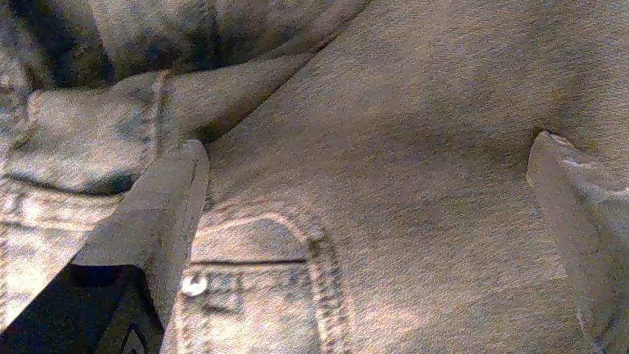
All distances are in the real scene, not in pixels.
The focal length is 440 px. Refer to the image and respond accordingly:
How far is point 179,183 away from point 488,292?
0.10 m

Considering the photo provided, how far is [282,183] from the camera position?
0.481 ft

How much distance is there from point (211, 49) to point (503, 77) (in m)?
0.11

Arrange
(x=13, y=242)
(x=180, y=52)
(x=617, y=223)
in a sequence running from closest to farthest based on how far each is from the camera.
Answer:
(x=617, y=223), (x=13, y=242), (x=180, y=52)

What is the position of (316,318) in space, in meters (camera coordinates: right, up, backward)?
(0.001, -0.048, -0.148)

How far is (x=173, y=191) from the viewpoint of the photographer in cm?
9.8

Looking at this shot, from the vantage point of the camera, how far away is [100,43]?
6.60 inches

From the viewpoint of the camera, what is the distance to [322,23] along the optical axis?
15.2 cm

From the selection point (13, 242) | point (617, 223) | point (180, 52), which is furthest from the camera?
point (180, 52)

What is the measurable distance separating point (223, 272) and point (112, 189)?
1.84 inches

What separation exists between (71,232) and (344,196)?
0.08 metres

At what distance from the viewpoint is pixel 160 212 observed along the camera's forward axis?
0.09 meters

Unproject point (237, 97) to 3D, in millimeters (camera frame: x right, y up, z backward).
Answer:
(-23, 25, -134)

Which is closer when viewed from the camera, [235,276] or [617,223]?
[617,223]

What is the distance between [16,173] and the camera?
0.12m

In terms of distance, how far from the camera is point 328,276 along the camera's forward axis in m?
0.15

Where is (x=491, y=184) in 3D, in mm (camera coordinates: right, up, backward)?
(59, -3, -141)

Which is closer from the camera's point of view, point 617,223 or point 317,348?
point 617,223

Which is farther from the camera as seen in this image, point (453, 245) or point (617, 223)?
point (453, 245)

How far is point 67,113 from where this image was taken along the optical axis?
0.13m

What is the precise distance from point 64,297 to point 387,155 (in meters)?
0.10

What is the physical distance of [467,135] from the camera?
0.14 meters

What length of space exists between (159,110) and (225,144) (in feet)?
0.07
